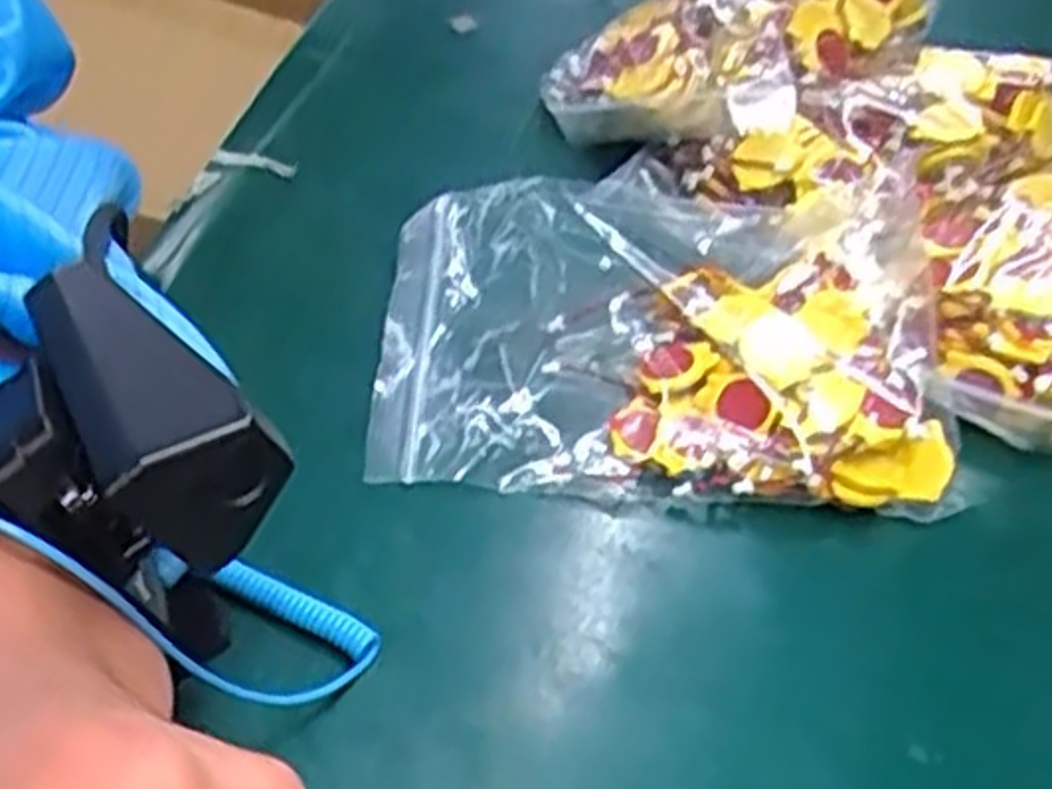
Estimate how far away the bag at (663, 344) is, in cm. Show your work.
Edge pixels: (371, 397), (954, 420)
Physical span ≈ 17.5 cm
Span in pixels = √((954 - 371)² + (420 - 397)²) = 583 px
Focal length ≈ 1250 px
Depth = focal length × physical span / span in pixels = 1250 × 17.5 / 583 = 37.5 cm
